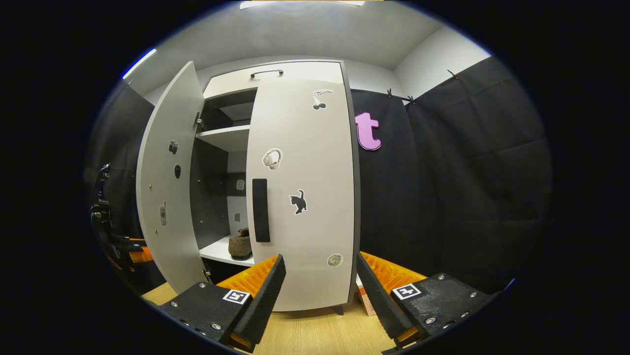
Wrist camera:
Question: Need depth of the black vertical handle from the camera. It may not be in the frame, in which case answer 'none'.
Answer: 12.7 inches

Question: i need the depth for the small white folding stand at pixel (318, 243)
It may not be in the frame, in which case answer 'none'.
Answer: none

Question: Depth estimate for pixel (434, 160), please.
Answer: 33.2 inches

Question: how far away is pixel (442, 147) from the camera in this shot
Answer: 30.2 inches

Question: Give the pixel coordinates of the shoe cabinet. It may not be in the frame, in which case answer 'none'.
Answer: (275, 74)

